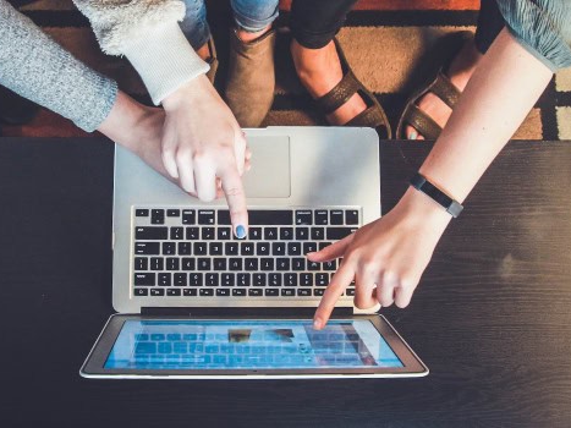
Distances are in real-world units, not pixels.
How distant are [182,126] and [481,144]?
35cm

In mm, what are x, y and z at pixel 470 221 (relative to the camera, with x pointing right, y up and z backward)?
(241, -10, -750)

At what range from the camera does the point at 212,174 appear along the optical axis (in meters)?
0.64

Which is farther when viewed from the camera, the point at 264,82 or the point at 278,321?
the point at 264,82

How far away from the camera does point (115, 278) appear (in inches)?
27.0

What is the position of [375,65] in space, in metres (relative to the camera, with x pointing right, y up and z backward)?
(0.21, 0.35, -1.32)

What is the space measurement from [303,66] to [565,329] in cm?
72

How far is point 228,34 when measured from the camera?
129 centimetres

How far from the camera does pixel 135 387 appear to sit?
27.2 inches

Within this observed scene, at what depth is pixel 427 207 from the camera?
673 millimetres

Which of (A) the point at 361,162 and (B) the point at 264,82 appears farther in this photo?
(B) the point at 264,82

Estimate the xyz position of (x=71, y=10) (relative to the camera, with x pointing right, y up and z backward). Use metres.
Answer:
(-0.51, 0.49, -1.28)

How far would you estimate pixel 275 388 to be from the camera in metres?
0.70

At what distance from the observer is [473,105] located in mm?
668

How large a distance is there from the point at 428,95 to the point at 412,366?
0.79 metres

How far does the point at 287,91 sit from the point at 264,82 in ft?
0.46

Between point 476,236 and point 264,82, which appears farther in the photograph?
point 264,82

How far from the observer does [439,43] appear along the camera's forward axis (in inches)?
52.4

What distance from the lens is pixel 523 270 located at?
2.46 feet

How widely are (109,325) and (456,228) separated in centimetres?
46

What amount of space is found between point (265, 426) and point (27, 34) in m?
0.55
